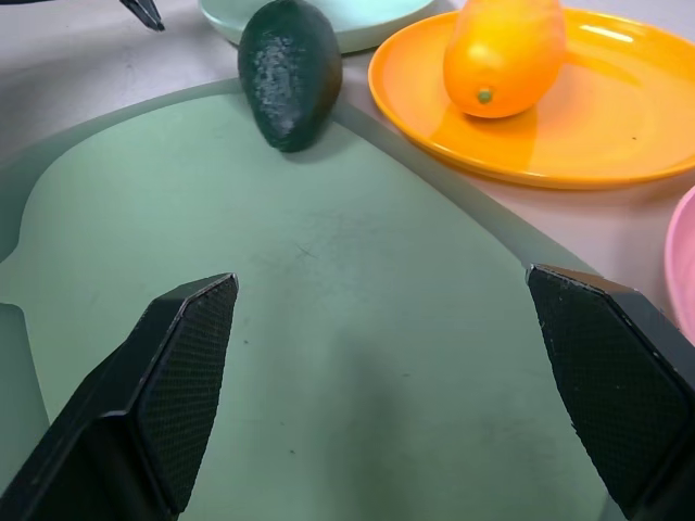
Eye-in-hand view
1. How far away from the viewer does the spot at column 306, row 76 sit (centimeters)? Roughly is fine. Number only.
22
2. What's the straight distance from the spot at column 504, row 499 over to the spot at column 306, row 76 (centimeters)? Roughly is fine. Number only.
20
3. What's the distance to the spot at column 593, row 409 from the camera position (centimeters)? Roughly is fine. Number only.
8
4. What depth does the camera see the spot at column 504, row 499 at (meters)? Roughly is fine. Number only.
0.12
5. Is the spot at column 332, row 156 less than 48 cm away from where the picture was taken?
yes
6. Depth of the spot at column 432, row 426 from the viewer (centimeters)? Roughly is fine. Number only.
13
